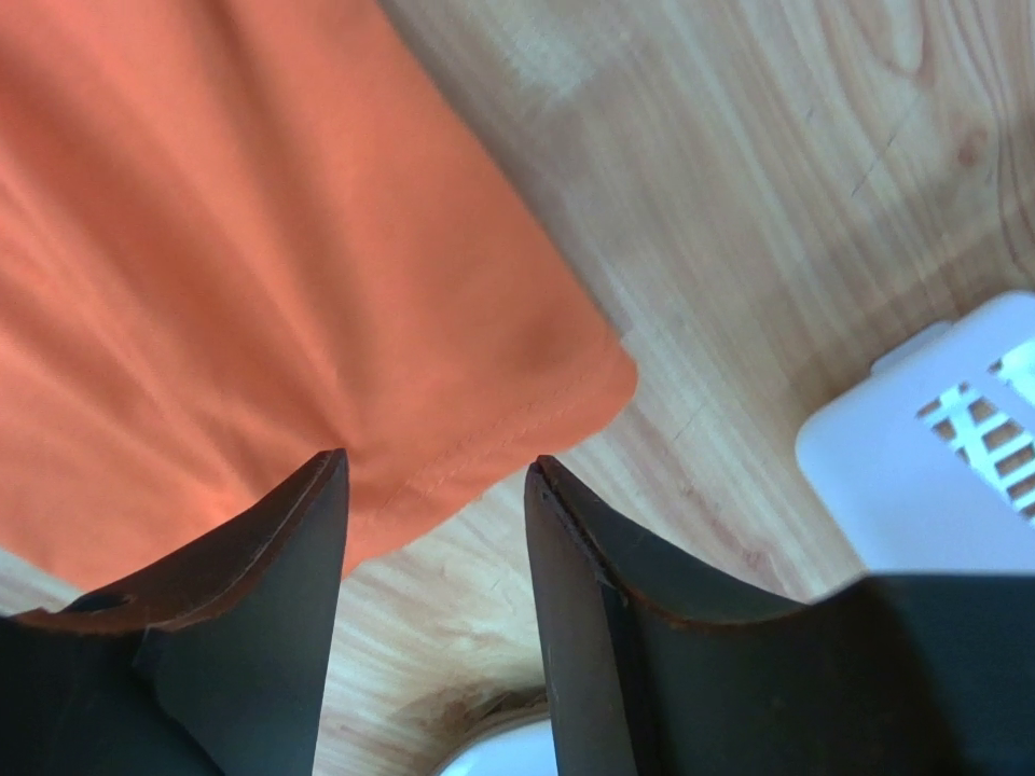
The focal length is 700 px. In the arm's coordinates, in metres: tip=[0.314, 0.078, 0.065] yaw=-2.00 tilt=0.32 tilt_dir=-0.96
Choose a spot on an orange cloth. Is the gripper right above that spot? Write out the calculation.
Orange cloth: pixel (160, 260)
Where the gripper would land: (405, 349)
Error right in the image ≈ -0.058 m
Error up in the image ≈ 0.030 m
Image right, in the arm's axes = (cos(yaw), sin(yaw)) = (cos(-2.00), sin(-2.00)) = (-0.416, -0.909)
Image up, in the arm's axes = (-sin(yaw), cos(yaw)) = (0.909, -0.416)
Move = error right * image right + error up * image up = -0.058 * (-0.416, -0.909) + 0.030 * (0.909, -0.416) = (0.051, 0.040) m
New position = tip + move = (0.314, 0.078) + (0.051, 0.040) = (0.365, 0.118) m
Length of the move = sqrt(0.051^2 + 0.040^2) = 0.065 m
Lined up (within 0.02 m)? 0.065 >= 0.02, so no
